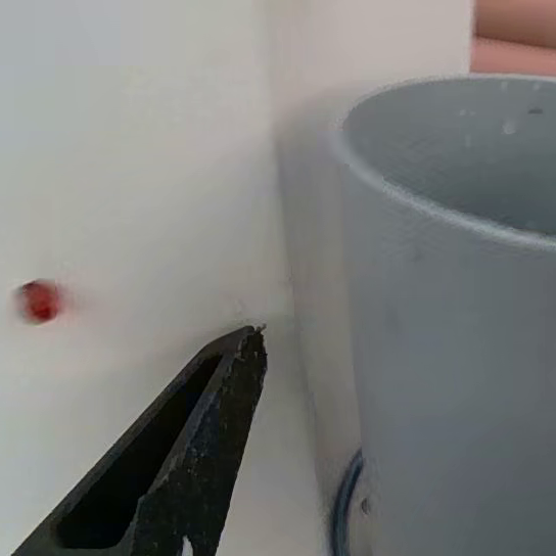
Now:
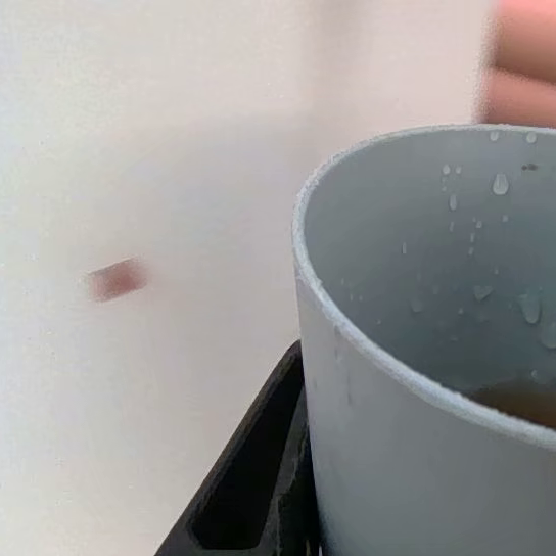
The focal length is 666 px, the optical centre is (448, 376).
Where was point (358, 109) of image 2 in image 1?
[326, 48]
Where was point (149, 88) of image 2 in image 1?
[48, 36]
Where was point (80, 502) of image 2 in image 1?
out of view
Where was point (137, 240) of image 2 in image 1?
[65, 241]
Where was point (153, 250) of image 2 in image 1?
[88, 252]
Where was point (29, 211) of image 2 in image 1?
out of view
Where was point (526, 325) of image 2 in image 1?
out of view
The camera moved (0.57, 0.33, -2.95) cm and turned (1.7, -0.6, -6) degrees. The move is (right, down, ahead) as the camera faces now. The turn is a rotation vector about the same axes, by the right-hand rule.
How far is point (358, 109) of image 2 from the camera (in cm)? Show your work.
Same point in image 1: (326, 48)
Lens distortion: small
Without the rotation = (326, 48) rotated by (-1.7, 0.6, 6) degrees = (368, 62)
Shift in y = 62 − 109 = -47 px
Pixels from centre = 62 − 376 = -314 px
Depth = (focal length × move down − pixels from centre × move ahead) ÷ shift = (666 × 0.33 − (-314) × (-2.95)) ÷ (-47) = (219.78 − 926.3) ÷ (-47) = -706.52 ÷ (-47) = 15.0 cm
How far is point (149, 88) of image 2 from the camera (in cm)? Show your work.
Same point in image 1: (48, 36)
Lens distortion: small
Without the rotation = (48, 36) rotated by (-1.7, 0.6, 6) degrees = (99, 24)
Shift in y = 24 − 88 = -64 px
Pixels from centre = 24 − 376 = -352 px
Depth = (focal length × move down − pixels from centre × move ahead) ÷ shift = (666 × 0.33 − (-352) × (-2.95)) ÷ (-64) = (219.78 − 1038.4) ÷ (-64) = -818.62 ÷ (-64) = 12.8 cm
